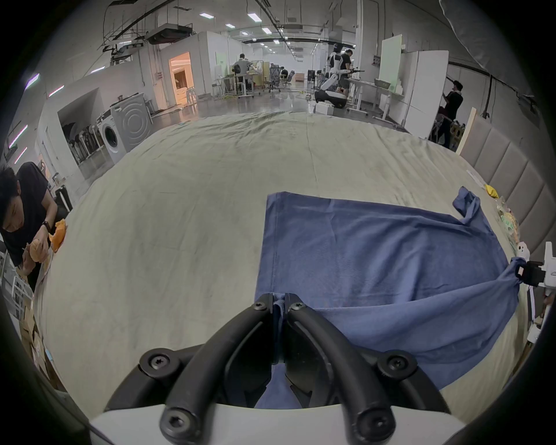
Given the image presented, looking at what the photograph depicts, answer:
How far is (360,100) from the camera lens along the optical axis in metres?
2.630

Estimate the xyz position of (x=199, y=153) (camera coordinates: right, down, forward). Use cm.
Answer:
(-21.9, -19.2, 39.7)

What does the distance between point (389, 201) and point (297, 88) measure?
248.12 inches

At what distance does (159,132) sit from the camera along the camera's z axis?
670 mm

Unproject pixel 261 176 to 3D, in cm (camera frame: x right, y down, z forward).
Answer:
(-3.2, -8.9, 30.9)

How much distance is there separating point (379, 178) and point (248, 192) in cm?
28.2

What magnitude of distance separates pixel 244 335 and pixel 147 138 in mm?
1033

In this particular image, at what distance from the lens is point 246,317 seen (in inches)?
2.98

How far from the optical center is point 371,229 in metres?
0.224

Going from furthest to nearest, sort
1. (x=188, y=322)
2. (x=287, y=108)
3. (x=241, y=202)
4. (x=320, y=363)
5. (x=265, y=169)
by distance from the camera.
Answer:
(x=287, y=108) → (x=265, y=169) → (x=241, y=202) → (x=188, y=322) → (x=320, y=363)

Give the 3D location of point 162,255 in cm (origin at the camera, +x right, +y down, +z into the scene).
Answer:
(-16.7, 4.7, 19.7)

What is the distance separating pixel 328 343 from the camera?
0.055 m

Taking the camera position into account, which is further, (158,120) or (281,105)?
(158,120)

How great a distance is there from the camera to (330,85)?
2.599 m

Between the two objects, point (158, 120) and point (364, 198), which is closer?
point (364, 198)

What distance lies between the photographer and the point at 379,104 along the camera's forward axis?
10.429ft

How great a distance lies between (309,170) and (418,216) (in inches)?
9.20

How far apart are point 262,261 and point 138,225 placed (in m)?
0.245

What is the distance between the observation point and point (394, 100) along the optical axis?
2356 millimetres

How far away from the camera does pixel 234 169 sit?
32.9cm

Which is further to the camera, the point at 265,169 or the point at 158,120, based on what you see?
the point at 158,120

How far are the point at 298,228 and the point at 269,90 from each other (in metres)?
6.185

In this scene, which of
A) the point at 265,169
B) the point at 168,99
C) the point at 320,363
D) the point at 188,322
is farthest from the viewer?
the point at 168,99
